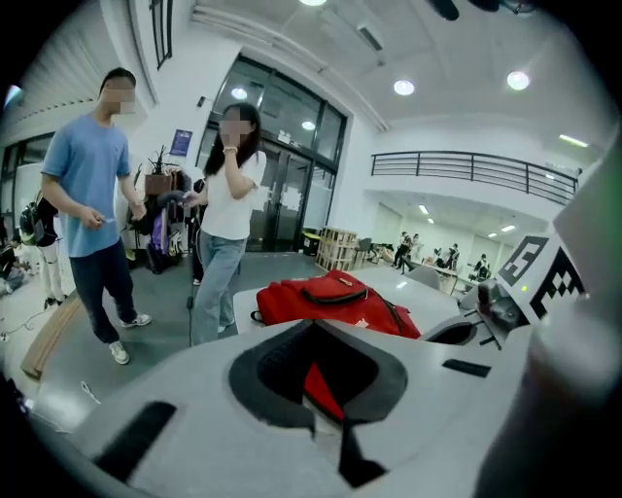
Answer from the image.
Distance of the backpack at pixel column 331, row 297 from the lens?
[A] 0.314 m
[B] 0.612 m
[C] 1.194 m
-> A
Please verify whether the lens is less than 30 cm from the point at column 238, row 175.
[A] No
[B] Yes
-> A
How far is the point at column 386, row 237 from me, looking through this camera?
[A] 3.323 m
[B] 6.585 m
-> B
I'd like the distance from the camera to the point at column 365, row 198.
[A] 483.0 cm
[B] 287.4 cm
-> A
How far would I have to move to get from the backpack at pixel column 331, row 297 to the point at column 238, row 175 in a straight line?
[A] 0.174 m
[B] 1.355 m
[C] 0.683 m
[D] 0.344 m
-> C
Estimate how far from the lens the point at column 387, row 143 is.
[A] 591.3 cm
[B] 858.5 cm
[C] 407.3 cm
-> C
